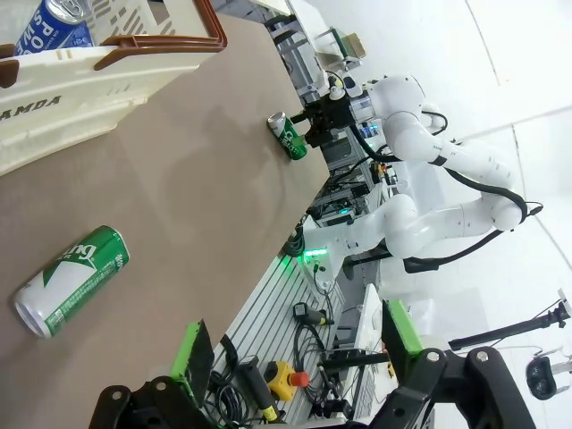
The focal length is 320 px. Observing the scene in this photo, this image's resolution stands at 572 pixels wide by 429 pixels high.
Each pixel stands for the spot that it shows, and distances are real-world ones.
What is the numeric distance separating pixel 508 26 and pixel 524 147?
1596 millimetres

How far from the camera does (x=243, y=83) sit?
75.0 centimetres

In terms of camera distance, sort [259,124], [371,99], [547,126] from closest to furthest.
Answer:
[371,99] < [259,124] < [547,126]

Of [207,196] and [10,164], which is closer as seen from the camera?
[10,164]

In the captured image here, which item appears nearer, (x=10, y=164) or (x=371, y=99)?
(x=10, y=164)

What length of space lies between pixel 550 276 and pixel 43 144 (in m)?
3.889

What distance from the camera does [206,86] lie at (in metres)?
0.607

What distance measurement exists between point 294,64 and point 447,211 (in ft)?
12.166

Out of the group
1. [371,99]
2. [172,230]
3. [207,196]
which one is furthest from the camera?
[371,99]

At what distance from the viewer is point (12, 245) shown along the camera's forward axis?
238 mm

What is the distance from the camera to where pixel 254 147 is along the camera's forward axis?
0.718 metres

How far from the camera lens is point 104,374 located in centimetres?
29.2

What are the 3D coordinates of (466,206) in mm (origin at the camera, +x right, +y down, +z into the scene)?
(530, -38, 854)

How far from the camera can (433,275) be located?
3.643m

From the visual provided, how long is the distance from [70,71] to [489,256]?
13.634 ft

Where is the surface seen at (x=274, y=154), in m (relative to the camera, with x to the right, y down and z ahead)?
(-0.030, -0.165, 0.805)

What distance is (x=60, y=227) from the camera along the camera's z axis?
0.295 meters

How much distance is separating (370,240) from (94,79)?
92.8 centimetres

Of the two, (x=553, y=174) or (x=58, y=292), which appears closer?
(x=58, y=292)

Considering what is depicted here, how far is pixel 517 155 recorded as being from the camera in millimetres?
3533

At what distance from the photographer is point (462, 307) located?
1.239 metres

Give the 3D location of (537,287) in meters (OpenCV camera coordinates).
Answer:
(2.601, 0.702, 2.596)

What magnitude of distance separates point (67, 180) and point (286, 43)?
396.4 centimetres
